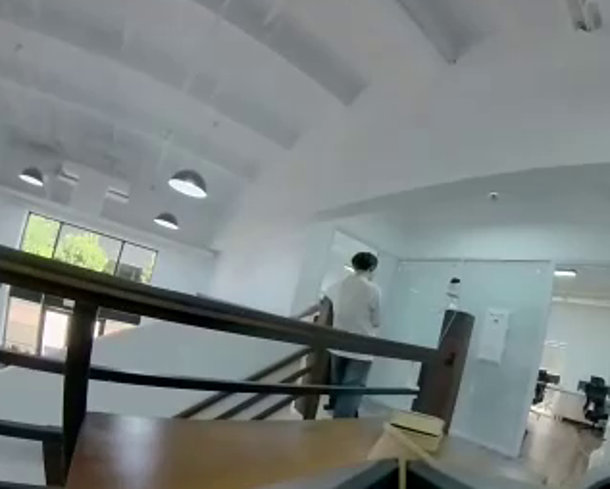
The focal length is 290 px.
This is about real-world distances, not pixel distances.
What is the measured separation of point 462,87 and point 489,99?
1.115ft

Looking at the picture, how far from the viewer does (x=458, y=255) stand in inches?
137.40

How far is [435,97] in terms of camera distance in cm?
223.7

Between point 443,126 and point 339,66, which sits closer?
point 443,126

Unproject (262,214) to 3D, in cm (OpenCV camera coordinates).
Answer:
(-61.6, -43.6, 445.3)

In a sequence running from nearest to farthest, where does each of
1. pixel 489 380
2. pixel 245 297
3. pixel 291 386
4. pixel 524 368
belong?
pixel 291 386
pixel 524 368
pixel 489 380
pixel 245 297

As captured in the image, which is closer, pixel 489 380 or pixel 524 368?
pixel 524 368

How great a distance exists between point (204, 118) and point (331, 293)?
328.5 centimetres

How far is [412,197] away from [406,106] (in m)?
0.98

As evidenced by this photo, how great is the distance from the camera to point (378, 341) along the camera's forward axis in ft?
3.58

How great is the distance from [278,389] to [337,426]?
0.783 ft

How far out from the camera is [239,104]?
4.03 m

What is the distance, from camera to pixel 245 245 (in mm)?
5083

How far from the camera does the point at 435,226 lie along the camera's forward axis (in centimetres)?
397.2

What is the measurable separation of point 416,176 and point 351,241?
2424 mm

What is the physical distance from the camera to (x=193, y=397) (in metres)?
2.08

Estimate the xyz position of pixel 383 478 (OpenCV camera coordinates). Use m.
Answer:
(0.022, 0.078, 0.075)

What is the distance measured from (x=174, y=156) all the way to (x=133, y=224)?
1.75 m

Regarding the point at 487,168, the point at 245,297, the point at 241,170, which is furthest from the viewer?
the point at 241,170

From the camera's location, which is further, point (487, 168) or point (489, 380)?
point (489, 380)

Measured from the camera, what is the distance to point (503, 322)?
272.9cm

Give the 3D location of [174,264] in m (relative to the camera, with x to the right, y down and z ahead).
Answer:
(-2.677, 0.335, 6.095)

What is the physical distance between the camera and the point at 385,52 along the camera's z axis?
106.95 inches
